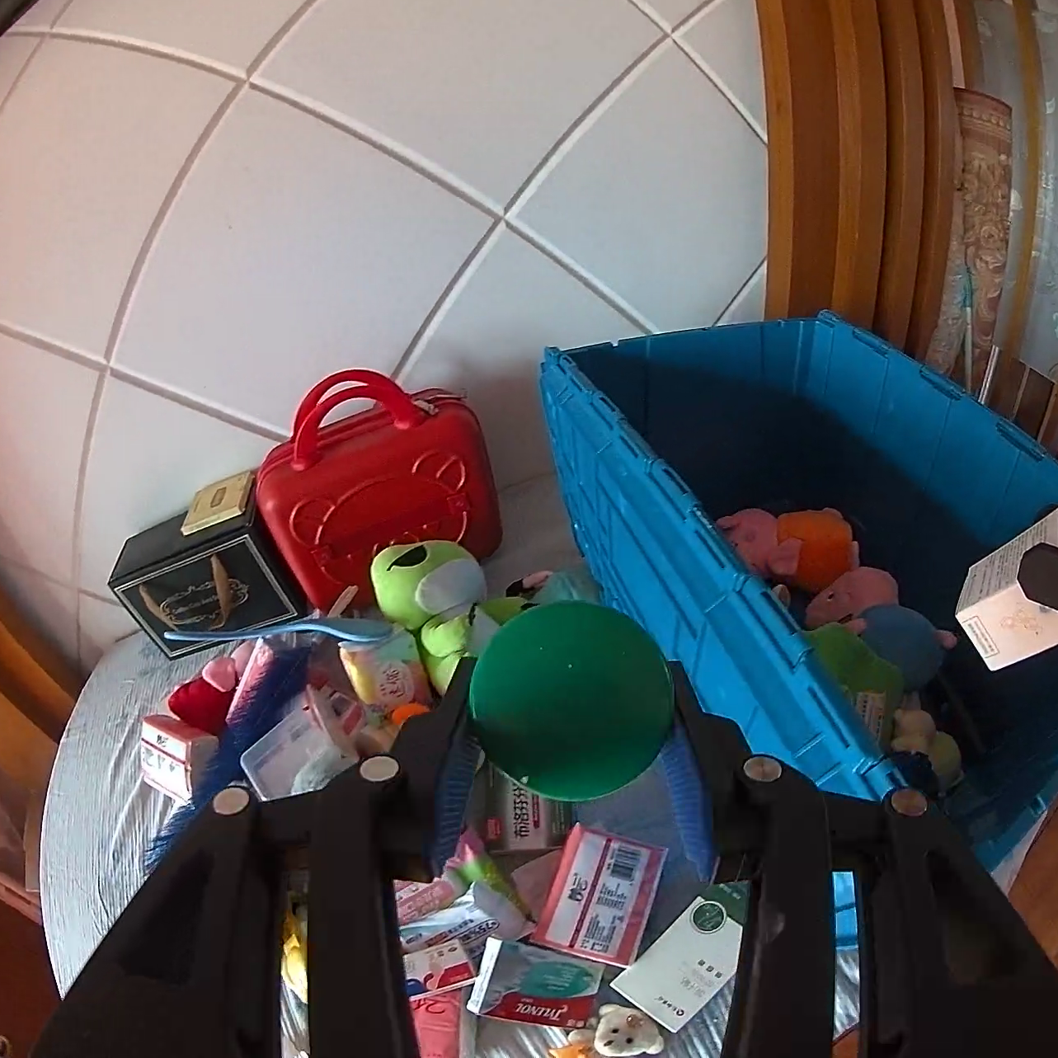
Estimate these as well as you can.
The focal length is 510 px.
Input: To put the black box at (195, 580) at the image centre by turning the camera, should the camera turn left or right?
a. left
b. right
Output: a. left
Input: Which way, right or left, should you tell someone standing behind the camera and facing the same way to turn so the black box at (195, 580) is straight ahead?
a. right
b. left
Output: b. left
